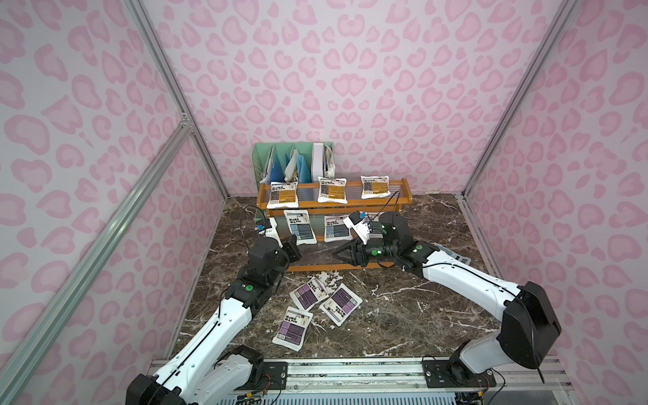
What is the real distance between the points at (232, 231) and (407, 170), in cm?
83.6
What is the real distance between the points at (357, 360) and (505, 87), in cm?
105.1
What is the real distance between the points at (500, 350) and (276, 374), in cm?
59.3
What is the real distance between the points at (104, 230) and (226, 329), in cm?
41.5
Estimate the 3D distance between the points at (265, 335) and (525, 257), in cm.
95.6
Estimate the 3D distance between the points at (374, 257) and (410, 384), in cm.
40.3
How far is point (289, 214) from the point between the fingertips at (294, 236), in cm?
7.8
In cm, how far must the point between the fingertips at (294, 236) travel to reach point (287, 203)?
10.7
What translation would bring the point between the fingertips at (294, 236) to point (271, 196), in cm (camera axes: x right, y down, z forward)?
-7.5, -12.5, 1.0
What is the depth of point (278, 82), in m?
0.888
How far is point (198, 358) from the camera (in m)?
0.440
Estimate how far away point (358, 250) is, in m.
0.671
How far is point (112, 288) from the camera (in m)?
0.657
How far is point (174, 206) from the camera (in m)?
0.908
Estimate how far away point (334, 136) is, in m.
1.043
